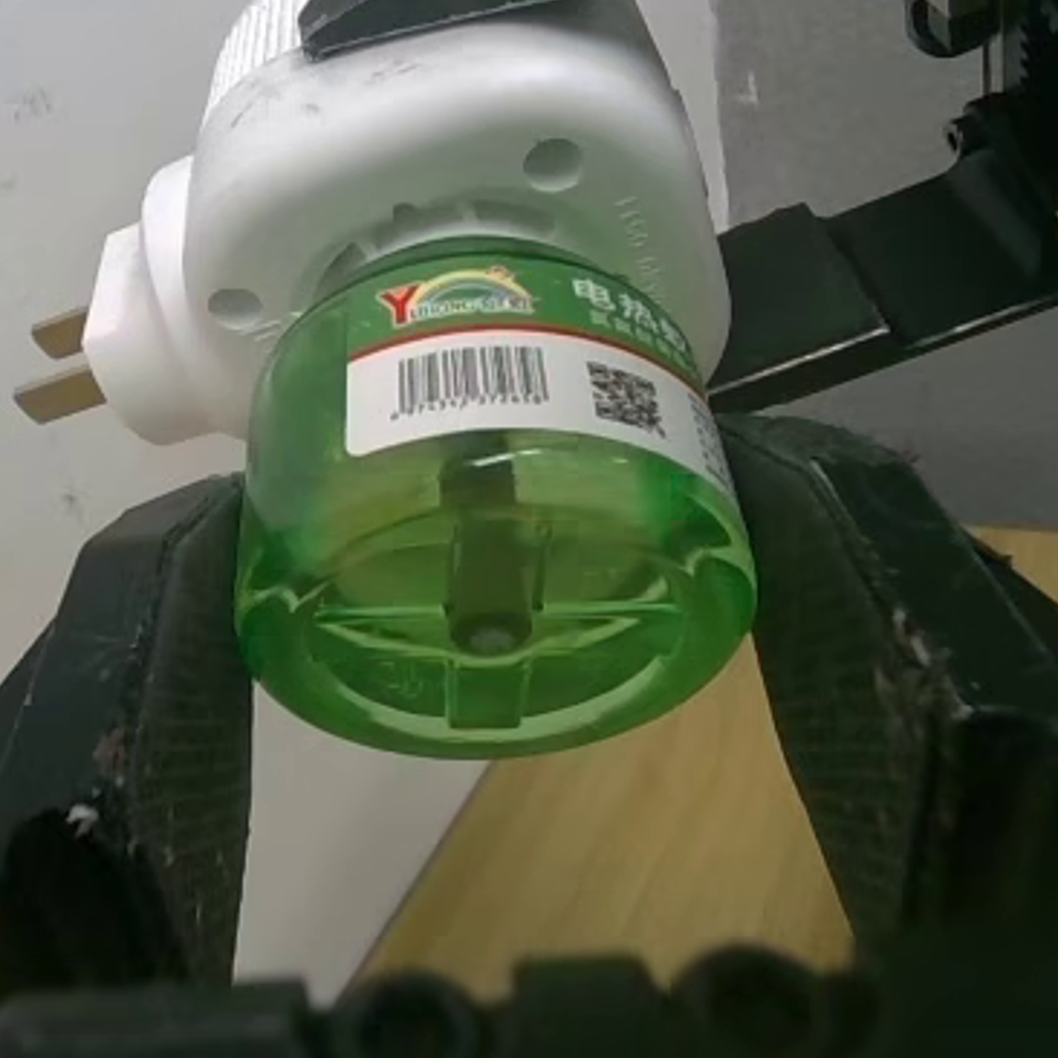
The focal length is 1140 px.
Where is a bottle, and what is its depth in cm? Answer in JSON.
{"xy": [498, 565], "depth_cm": 8.5}
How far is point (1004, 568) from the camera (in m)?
0.07
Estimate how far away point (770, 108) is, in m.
0.60
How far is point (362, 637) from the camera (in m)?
0.09
